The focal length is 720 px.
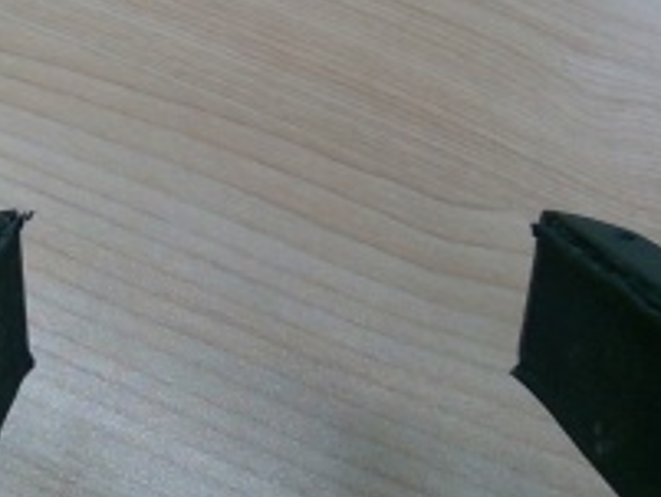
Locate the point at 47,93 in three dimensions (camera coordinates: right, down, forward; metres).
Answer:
(-0.068, -0.037, 0.162)

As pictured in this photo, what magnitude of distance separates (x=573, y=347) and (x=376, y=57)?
0.116 m

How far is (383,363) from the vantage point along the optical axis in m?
0.146

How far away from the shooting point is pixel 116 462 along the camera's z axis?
125mm

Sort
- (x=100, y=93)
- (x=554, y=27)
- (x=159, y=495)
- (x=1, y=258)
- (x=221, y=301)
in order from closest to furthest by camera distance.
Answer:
(x=1, y=258) → (x=159, y=495) → (x=221, y=301) → (x=100, y=93) → (x=554, y=27)

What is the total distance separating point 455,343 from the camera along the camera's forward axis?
151 mm

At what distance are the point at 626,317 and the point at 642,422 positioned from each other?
1.1 centimetres

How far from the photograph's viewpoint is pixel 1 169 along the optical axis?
149 millimetres

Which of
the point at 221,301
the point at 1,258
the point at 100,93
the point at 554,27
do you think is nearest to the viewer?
the point at 1,258

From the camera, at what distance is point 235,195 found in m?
0.158

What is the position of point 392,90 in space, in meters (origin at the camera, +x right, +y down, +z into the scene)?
(0.015, -0.040, 0.184)

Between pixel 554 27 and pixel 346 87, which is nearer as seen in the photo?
pixel 346 87

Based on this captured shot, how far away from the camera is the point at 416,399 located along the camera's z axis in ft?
0.470

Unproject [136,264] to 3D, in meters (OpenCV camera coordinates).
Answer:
(-0.040, 0.003, 0.145)

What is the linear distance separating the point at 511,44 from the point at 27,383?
15.1cm

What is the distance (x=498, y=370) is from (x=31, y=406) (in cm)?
9.1

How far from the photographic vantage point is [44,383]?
0.421ft

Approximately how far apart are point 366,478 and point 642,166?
0.107 metres

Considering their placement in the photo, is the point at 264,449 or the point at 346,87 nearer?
the point at 264,449

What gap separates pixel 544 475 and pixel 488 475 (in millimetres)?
11

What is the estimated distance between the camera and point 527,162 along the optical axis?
7.10 inches

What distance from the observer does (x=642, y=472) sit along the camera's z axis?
0.270 feet

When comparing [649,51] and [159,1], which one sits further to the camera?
[649,51]
